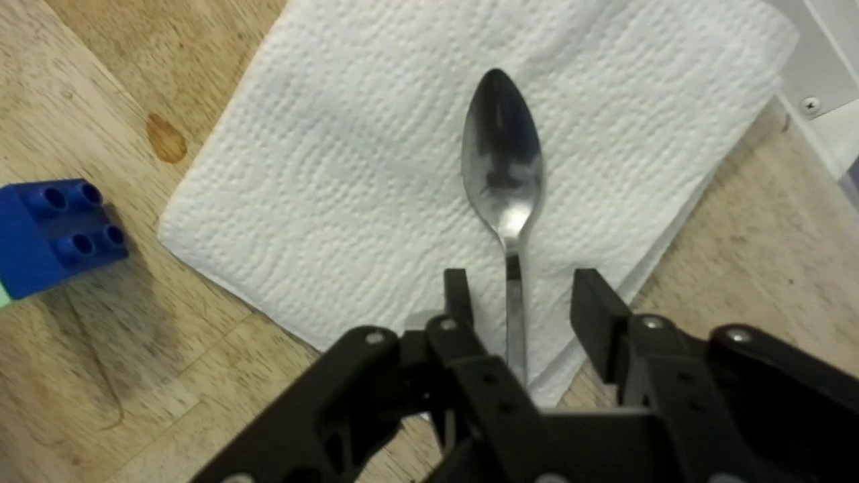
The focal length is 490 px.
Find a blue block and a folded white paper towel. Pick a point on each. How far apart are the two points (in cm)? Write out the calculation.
Blue block: at (60, 235), depth ≈ 15.7 cm
Folded white paper towel: at (322, 168), depth ≈ 17.1 cm
Offset in the image plane ≈ 8.3 cm
Depth offset = 17.1 - 15.7 = 1.4 cm
Straight-line distance = √(offset in the image plane² + depth offset²) = √(8.3² + 1.4²) = 8.4 cm
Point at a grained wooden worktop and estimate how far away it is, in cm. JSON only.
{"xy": [202, 388], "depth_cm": 19.3}
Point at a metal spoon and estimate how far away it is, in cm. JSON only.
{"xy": [502, 161], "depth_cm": 15.8}
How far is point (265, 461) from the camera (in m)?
0.082
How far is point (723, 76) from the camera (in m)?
0.153
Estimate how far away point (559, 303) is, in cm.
17.5
